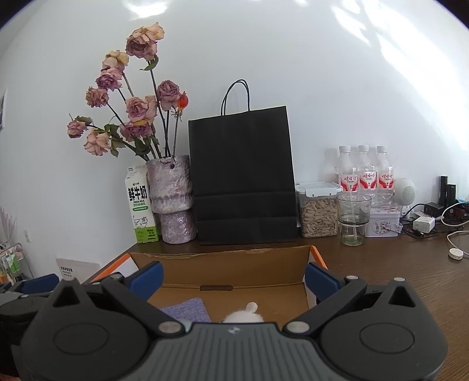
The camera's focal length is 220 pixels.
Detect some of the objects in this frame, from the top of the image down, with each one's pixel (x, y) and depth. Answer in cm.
1. dried pink rose: [142, 43], 29.2 cm
2. dried pink rose: [118, 59], 38.9 cm
3. dried pink rose: [108, 79], 35.9 cm
4. dried pink rose: [168, 93], 41.9 cm
5. dried pink rose: [94, 97], 43.1 cm
6. dried pink rose: [139, 111], 41.6 cm
7. dried pink rose: [76, 129], 47.1 cm
8. dried pink rose: [97, 145], 44.7 cm
9. black paper bag: [241, 172], 51.4 cm
10. plastic water bottle: [348, 175], 51.4 cm
11. plastic water bottle: [368, 180], 50.9 cm
12. milk carton: [137, 186], 59.0 cm
13. plastic water bottle: [385, 193], 50.6 cm
14. clear plastic food container: [318, 209], 49.9 cm
15. clear drinking glass: [353, 209], 43.8 cm
16. small white box: [383, 222], 44.5 cm
17. brown cardboard box: [273, 279], 34.5 cm
18. purple cloth: [193, 310], 29.4 cm
19. white plush toy: [248, 315], 21.7 cm

